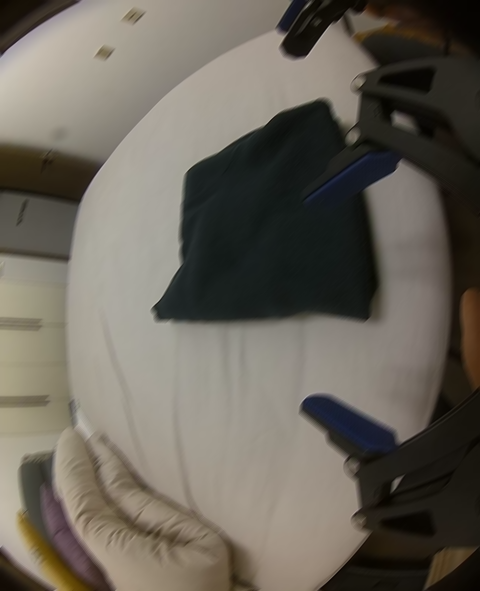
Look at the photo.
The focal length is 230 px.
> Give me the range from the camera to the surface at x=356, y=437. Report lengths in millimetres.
Depth: 63 mm.
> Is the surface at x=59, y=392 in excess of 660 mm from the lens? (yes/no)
Yes.
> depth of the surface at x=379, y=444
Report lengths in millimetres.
About 56 mm.
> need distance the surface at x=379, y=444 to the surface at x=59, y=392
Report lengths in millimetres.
Roughly 2512 mm in a straight line.
